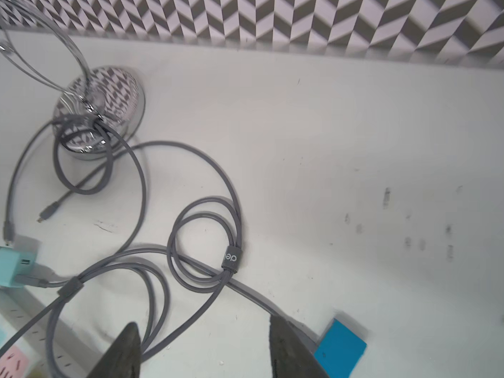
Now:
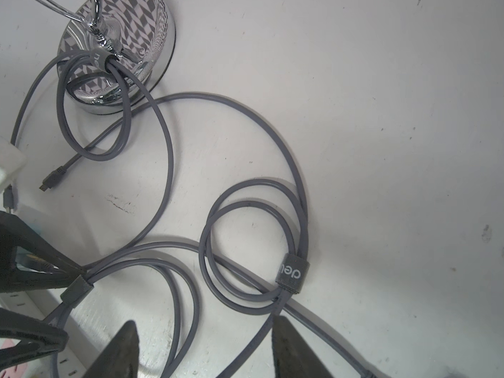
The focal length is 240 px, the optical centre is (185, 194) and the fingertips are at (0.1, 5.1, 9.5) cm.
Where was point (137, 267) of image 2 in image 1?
[118, 270]
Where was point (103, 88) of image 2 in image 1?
[87, 141]
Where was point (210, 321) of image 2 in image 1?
[175, 301]
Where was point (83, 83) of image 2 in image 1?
[73, 138]
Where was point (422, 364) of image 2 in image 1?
[320, 309]
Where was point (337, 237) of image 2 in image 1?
[261, 232]
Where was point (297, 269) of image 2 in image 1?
[234, 255]
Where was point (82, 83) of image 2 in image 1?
[72, 138]
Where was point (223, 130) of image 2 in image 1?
[181, 166]
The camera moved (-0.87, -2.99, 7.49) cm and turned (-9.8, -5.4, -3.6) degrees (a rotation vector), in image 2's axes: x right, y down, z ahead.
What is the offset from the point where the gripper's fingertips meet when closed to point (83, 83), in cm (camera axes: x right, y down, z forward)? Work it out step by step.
Match in image 1: (73, 138)
Lens distortion: small
Without the rotation = (73, 138) rotated by (9.8, 5.4, 3.6) degrees = (99, 89)
Disparity in x = 99 − 83 = 16 px
Pixels from centre = 99 − 185 = -86 px
Depth = (focal length × move right − pixels from centre × move ahead) ÷ disparity = (240 × (-0.87) − (-86) × 7.49) ÷ 16 = (-208.8 − (-644.14)) ÷ 16 = 435.34 ÷ 16 = 27.2 cm
Right of the camera ≈ -11.7 cm
Down from the camera ≈ -11.8 cm
From the fingertips = (right, down, depth) − fingertips = (-11.7, -11.8, 27.2) − (0.1, 5.1, 9.5) = (-11.8, -16.9, 17.7) cm
Between the fingers? no
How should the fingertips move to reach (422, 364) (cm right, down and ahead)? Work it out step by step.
Match in image 1: (320, 309)
Lens distortion: small
Without the rotation = (320, 309) rotated by (9.8, 5.4, 3.6) degrees = (335, 275)
Disparity in y = 275 − 364 = -89 px
Pixels from centre = 275 − 194 = 81 px
Depth = (focal length × move down − pixels from centre × move ahead) ÷ disparity = (240 × (-2.99) − 81 × 7.49) ÷ (-89) = (-717.6 − 606.69) ÷ (-89) = -1324.29 ÷ (-89) = 14.9 cm
Right of the camera ≈ 14.8 cm
Down from the camera ≈ 10.0 cm
From the fingertips = (right, down, depth) − fingertips = (14.8, 10.0, 14.9) − (0.1, 5.1, 9.5) = (14.7, 4.9, 5.4) cm
Between the fingers? no
